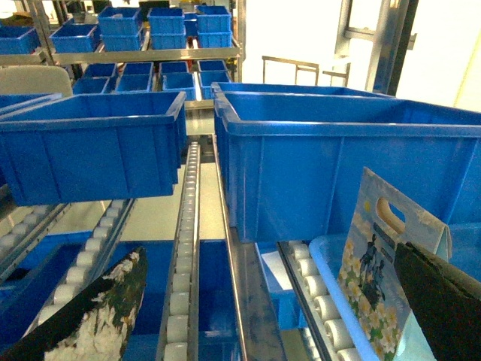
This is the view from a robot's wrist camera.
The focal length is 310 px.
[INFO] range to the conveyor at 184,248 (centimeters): 46.2
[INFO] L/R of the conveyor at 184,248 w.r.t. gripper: left
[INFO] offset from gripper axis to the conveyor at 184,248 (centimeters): 10.6 left, then 24.4 down
